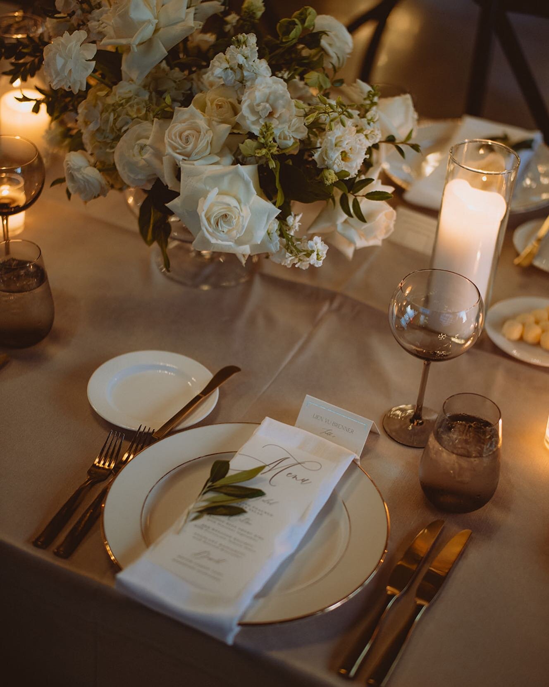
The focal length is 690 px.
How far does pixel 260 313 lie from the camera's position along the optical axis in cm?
123

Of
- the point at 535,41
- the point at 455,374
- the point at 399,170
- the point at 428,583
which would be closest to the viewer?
the point at 428,583

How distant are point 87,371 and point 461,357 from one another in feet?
2.01

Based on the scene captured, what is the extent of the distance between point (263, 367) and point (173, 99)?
436mm

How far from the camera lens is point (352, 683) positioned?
68cm

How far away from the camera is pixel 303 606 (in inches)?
27.6

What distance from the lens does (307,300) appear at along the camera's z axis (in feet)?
4.19

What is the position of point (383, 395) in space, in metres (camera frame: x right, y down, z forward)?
(0.17, 0.08, 1.09)

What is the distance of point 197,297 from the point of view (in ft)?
4.11

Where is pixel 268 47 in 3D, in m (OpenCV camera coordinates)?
(-0.01, -0.46, 1.09)

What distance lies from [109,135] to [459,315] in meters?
0.59

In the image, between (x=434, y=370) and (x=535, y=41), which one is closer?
(x=434, y=370)

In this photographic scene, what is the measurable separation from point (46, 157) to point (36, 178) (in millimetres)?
263

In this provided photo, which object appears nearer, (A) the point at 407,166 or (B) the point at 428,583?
(B) the point at 428,583

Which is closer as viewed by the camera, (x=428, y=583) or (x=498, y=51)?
(x=428, y=583)

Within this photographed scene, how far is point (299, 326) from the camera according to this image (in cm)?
121

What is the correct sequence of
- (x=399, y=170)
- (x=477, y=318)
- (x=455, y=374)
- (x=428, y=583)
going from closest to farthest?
(x=428, y=583)
(x=477, y=318)
(x=455, y=374)
(x=399, y=170)

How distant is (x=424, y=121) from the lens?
64.7 inches

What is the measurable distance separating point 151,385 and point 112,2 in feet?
1.90

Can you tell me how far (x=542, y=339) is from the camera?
3.81 feet

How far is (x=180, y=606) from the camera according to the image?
0.67m

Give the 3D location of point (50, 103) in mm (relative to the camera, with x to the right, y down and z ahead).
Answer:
(-371, -396, 1146)

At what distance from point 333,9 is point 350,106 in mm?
1280
